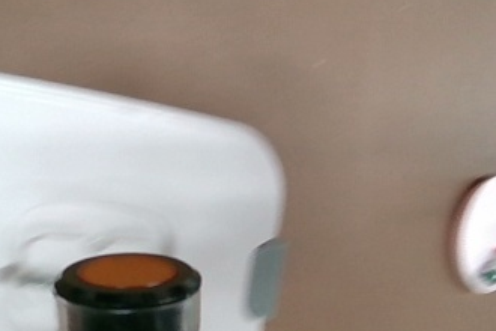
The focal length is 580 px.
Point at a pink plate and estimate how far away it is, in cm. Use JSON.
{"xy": [495, 223], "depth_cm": 88.6}
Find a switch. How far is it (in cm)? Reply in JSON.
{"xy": [127, 304], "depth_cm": 12.9}
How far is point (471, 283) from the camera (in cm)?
87.2
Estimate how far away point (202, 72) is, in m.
0.596
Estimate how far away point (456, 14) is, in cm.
78.4
